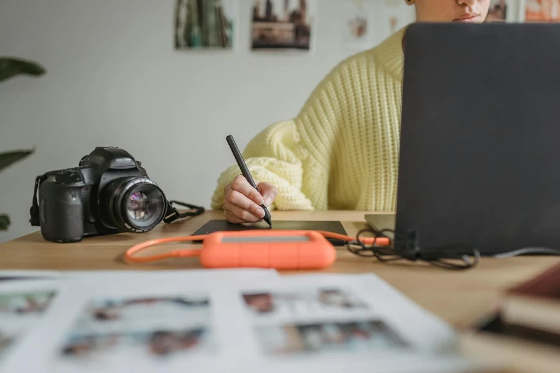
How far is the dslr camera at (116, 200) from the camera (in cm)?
54.2
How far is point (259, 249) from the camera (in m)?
0.403
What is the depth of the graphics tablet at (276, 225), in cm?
62.1
